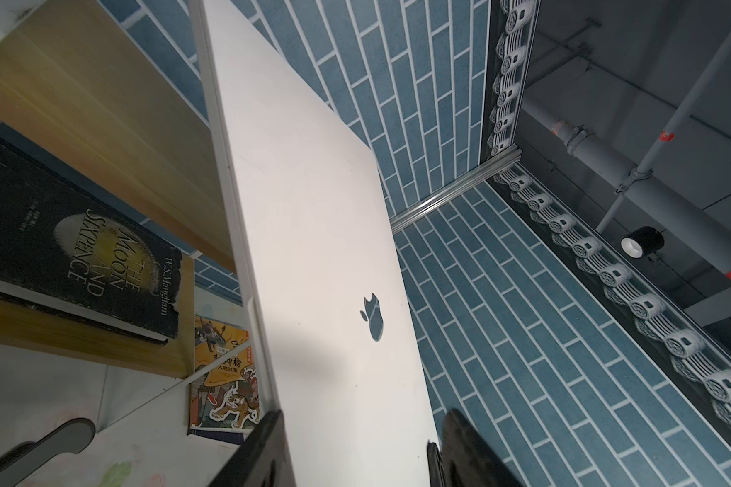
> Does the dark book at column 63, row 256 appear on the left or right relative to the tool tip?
Left.
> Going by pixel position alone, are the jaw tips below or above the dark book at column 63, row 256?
In the picture, the jaw tips are below the dark book at column 63, row 256.
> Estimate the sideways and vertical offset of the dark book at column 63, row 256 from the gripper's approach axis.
The in-plane displacement from the gripper axis to the dark book at column 63, row 256 amounts to 30 centimetres to the left and 4 centimetres down.
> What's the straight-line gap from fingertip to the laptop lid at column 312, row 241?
About 8 centimetres.
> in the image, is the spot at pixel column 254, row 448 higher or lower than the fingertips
The spot at pixel column 254, row 448 is lower in the image.
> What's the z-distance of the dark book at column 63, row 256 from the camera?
The dark book at column 63, row 256 sits about 27 centimetres away.
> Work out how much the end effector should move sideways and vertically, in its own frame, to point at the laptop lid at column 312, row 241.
It's 3 centimetres to the left and 3 centimetres up in the gripper's frame.
